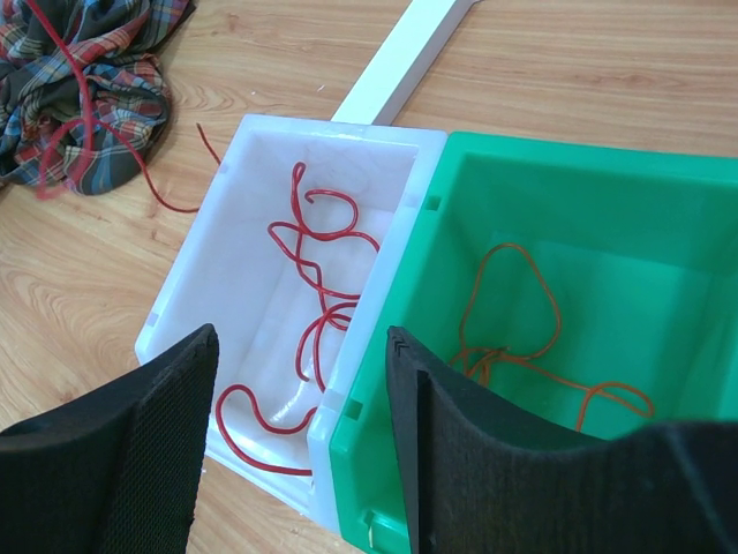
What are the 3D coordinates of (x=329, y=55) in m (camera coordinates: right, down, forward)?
(-0.031, -0.169, 0.376)

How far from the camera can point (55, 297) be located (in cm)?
40.1

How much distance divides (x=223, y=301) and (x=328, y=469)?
12.0cm

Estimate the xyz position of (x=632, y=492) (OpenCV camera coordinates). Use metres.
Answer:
(0.020, 0.017, 0.040)

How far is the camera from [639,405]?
22.6cm

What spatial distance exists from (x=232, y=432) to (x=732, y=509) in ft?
0.761

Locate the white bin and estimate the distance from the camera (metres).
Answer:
[208,242], 0.257 metres

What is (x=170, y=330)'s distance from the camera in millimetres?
246

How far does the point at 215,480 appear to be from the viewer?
28.8cm

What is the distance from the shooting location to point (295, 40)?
39.7 centimetres

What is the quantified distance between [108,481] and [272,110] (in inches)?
13.80

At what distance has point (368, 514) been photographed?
20.4 cm

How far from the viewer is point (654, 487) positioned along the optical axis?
0.038 metres

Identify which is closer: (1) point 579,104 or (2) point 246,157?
(2) point 246,157

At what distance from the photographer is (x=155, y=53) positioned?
18.43 inches

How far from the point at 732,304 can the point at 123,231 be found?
0.397 meters

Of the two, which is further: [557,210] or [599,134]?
[599,134]

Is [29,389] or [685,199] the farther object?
[29,389]
